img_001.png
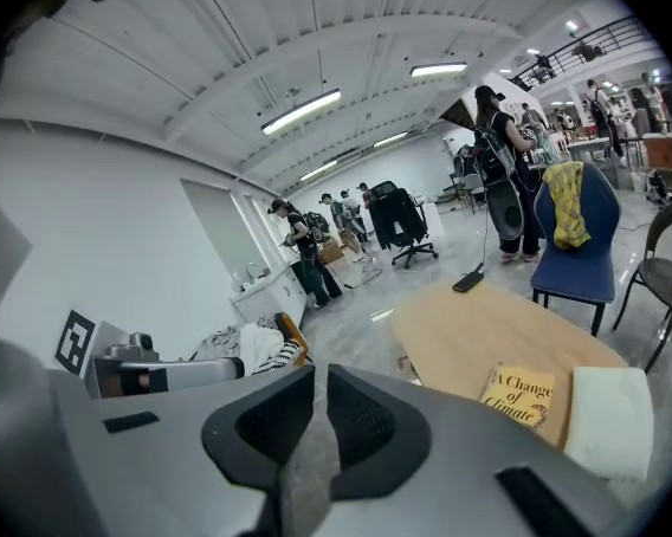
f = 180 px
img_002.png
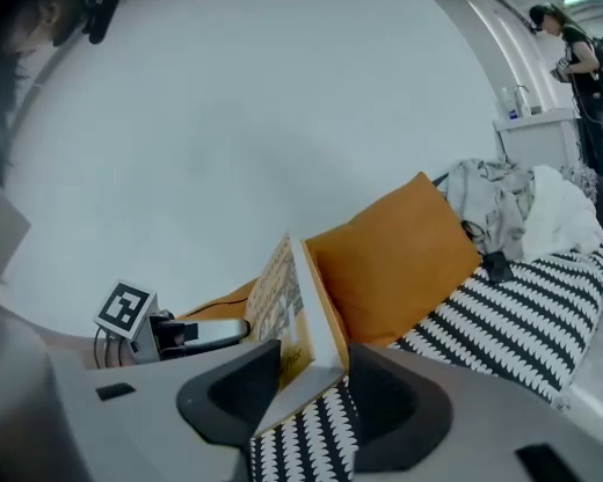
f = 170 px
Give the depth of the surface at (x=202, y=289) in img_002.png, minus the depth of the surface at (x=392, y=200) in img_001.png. -138 cm
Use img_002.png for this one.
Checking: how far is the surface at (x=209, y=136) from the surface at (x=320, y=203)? 43 cm
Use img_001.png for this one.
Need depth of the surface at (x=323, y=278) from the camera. 246 cm
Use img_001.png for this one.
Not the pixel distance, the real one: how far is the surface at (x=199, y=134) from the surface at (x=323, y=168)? 344 cm
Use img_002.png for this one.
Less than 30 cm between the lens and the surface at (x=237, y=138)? no
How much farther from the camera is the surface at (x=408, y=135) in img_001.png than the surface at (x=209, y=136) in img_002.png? 383 cm
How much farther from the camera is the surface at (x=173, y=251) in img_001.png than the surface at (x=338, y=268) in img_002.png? 74 cm
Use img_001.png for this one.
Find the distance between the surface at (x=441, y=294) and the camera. 77 cm
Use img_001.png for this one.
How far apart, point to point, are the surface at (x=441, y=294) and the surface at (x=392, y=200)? 150 cm
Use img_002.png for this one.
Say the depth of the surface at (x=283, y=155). 54 cm
